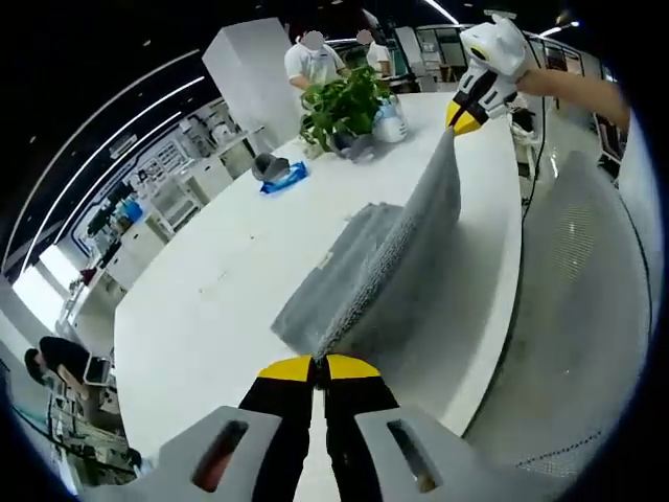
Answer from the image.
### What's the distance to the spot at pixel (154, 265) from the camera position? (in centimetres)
78.4 cm

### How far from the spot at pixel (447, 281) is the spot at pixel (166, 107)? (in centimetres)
661.4 cm

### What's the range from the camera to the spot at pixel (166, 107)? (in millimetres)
3568 mm

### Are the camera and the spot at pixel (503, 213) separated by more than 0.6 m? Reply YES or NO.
NO

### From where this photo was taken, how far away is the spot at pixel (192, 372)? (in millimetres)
338 mm

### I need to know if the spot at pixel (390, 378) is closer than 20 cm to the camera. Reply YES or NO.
NO

